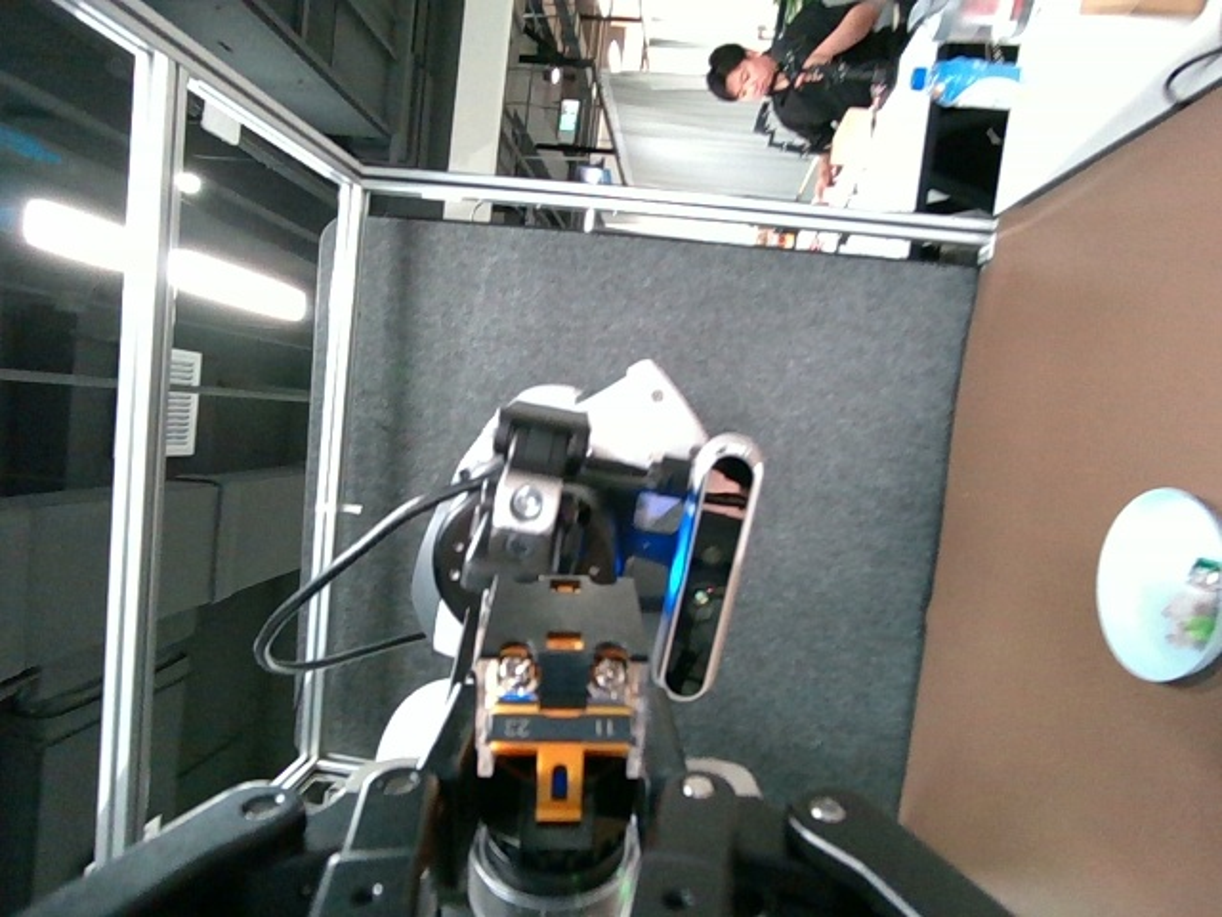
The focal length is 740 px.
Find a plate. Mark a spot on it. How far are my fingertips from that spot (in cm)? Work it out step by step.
Where the fingertips would meet: at (566, 731), depth ≈ 16.4 cm
Plate: at (1159, 558), depth ≈ 71.7 cm
Forward = object depth - fingertip depth = 71.7 - 16.4 = 55.3 cm
Right of the fingertips ≈ 54.4 cm
Down from the fingertips ≈ 3.5 cm
Straight-line distance = sqrt(forward^2 + right^2 + down^2) = sqrt(55.3^2 + 54.4^2 + 3.5^2) = 77.7 cm
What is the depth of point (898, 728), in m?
1.406
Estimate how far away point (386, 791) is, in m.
0.116
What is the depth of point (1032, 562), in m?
1.006
